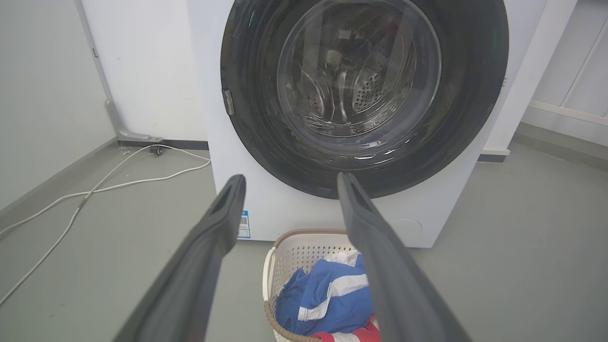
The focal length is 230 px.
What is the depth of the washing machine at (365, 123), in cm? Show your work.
Actual span ≈ 59.5 cm
Opposite edges: (205, 123), (493, 123)
Apparent span = 493 - 205 = 288 px
Depth = focal length * actual span / apparent span = 230 * 59.5 / 288 = 47.5 cm
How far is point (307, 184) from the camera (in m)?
0.517
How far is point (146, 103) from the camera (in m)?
1.079
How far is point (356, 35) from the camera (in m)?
0.426
